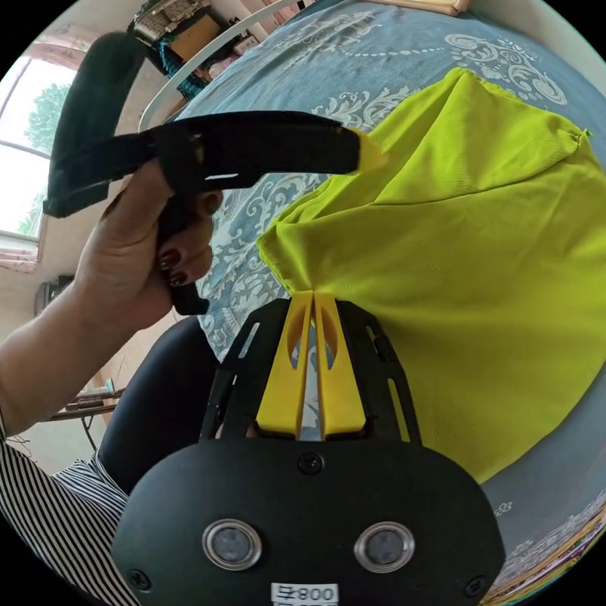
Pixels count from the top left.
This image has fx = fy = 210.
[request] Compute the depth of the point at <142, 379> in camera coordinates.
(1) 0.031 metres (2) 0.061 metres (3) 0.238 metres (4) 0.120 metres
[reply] (3) 0.238 metres
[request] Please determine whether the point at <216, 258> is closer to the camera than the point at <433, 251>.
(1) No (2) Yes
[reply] (1) No
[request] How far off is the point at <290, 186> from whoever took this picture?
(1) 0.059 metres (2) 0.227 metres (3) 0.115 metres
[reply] (2) 0.227 metres
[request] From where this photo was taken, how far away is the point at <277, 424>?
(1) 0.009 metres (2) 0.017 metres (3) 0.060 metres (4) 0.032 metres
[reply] (3) 0.060 metres
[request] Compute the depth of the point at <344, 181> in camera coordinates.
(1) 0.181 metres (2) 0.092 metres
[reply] (1) 0.181 metres
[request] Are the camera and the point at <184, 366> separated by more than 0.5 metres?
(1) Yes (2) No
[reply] (2) No
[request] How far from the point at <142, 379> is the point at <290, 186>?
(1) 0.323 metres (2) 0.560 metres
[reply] (1) 0.323 metres
